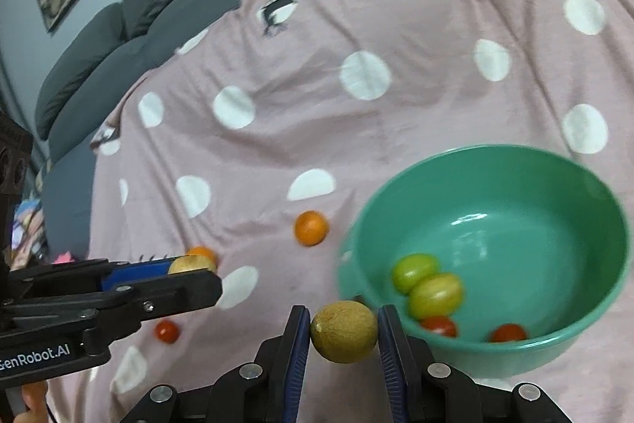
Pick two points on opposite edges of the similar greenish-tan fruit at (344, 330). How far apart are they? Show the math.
Physical span ≈ 2.4 cm
Edges: (344, 300), (344, 364)
Span in pixels = 364 − 300 = 64 px
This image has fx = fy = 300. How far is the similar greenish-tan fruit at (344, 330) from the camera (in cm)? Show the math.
Depth = focal length × physical span ÷ span in pixels = 300 × 2.4 ÷ 64 = 11.2 cm
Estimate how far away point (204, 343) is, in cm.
29.3
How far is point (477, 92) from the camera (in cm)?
37.1
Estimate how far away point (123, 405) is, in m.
0.216
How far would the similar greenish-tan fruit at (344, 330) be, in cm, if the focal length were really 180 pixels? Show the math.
Depth = focal length × physical span ÷ span in pixels = 180 × 2.4 ÷ 64 = 6.8 cm
